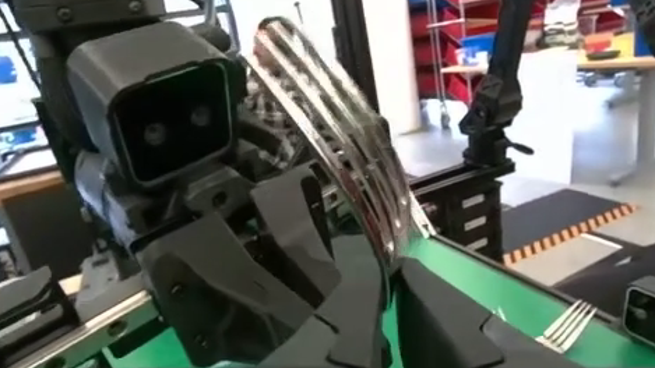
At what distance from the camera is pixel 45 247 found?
1.592m

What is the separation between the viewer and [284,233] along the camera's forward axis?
0.169m

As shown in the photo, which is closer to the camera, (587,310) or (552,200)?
(587,310)

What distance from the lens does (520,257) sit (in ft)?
6.734

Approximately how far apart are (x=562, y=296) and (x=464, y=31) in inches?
159.04

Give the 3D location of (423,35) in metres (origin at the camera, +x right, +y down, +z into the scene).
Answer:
(0.908, -1.392, 4.254)

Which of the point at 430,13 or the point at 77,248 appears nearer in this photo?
the point at 77,248

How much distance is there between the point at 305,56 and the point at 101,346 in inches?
5.21

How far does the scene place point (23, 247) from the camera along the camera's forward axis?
5.138 ft

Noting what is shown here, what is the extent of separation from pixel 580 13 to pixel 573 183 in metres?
1.230

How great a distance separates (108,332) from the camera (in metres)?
0.168

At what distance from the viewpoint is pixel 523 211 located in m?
2.533

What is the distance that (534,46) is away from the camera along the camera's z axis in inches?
125.34

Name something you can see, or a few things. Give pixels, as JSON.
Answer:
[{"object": "silver tines", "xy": [331, 112]}]

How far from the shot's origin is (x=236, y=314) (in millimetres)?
162

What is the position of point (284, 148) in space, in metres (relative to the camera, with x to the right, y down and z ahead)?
(-0.019, -0.016, 0.205)

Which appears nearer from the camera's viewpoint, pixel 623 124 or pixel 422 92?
pixel 623 124

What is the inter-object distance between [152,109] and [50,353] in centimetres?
9.0
